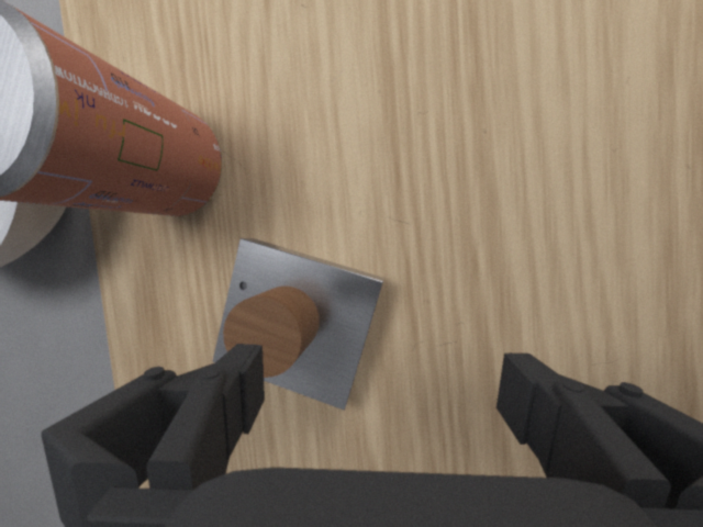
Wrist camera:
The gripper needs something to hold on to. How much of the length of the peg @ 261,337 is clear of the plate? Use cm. 4
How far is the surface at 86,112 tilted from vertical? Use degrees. 0
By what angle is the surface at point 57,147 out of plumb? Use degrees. 0
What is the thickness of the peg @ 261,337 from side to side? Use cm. 4
